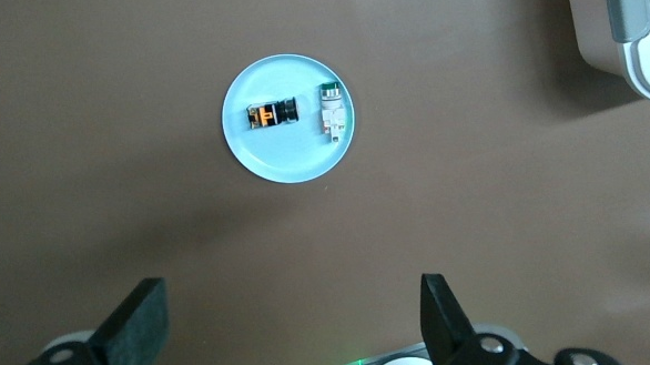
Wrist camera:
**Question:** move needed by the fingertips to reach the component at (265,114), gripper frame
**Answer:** left: 69 mm, up: 35 mm, forward: 422 mm

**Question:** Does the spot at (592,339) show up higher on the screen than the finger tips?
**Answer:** no

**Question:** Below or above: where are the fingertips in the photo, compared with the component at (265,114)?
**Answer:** below

